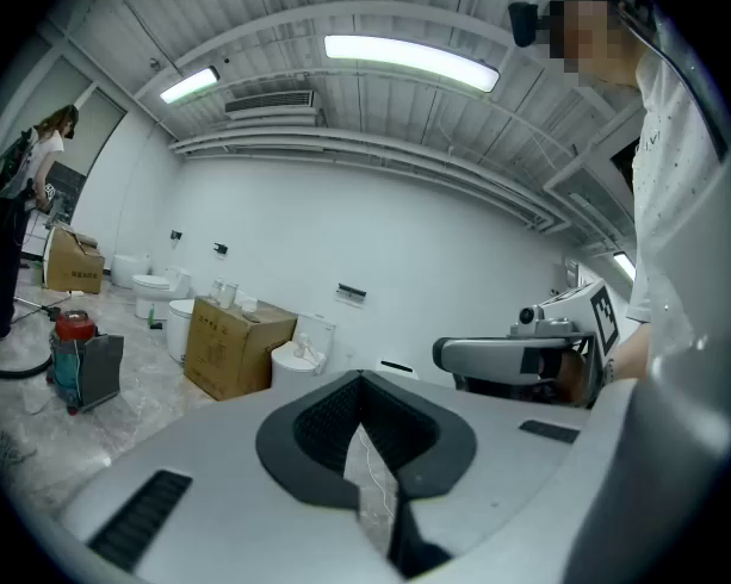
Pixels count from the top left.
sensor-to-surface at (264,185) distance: 1.93 meters.
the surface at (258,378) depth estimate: 1.15 meters.
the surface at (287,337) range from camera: 1.52 meters.
